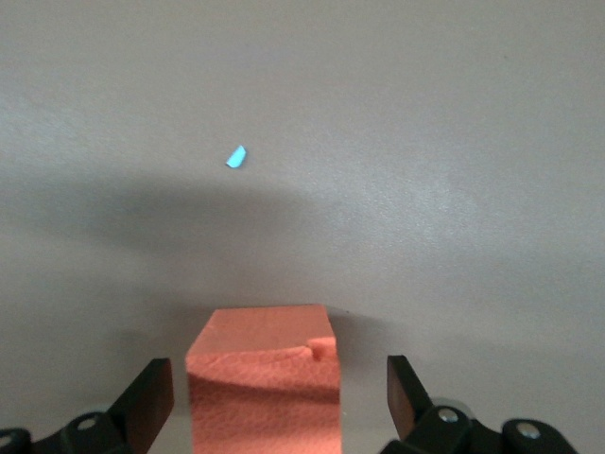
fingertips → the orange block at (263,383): 2 cm
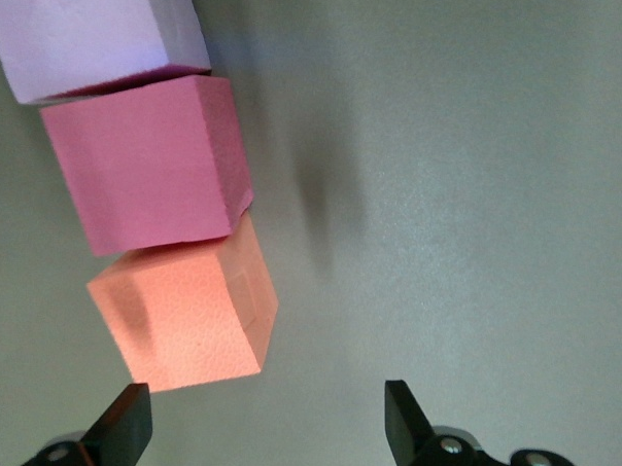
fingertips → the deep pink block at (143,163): 10 cm
